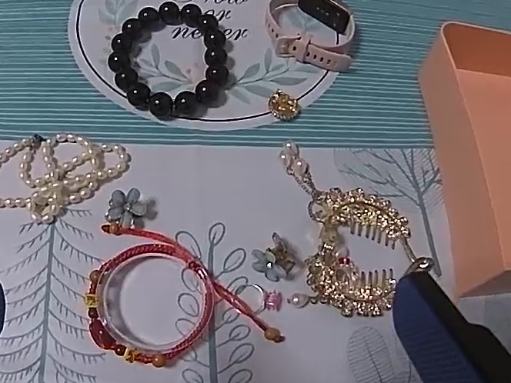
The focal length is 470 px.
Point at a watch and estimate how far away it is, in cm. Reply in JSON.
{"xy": [312, 1], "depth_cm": 33.3}
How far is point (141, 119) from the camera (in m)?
0.287
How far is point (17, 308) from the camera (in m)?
0.219
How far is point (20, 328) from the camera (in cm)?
21.4
